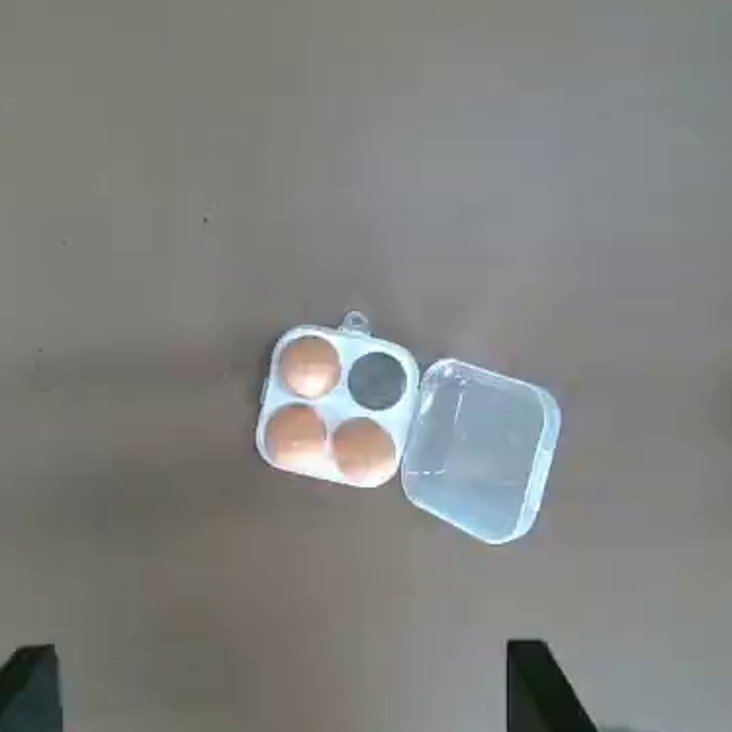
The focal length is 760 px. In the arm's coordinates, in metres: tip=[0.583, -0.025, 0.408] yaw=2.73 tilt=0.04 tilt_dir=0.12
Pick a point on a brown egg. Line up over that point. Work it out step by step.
Brown egg: pixel (310, 366)
Going straight down, the gripper lands at: (340, 387)
Offset right in the picture ≈ -0.020 m
Offset up in the picture ≈ 0.015 m
Picture right, in the arm's axes = (cos(yaw), sin(yaw)) = (cos(2.73), sin(2.73)) = (-0.916, 0.400)
Picture up, in the arm's axes = (-sin(yaw), cos(yaw)) = (-0.400, -0.916)
Move = offset right · picture right + offset up · picture up = -0.020 · (-0.916, 0.400) + 0.015 · (-0.400, -0.916) = (0.012, -0.022) m
Goal = tip + move = (0.583, -0.025) + (0.012, -0.022) = (0.595, -0.047) m
Distance to move = √(0.012² + (-0.022)²) = 0.025 m
Lined up before moving (within 0.02 m)? 0.025 ≥ 0.02, so no
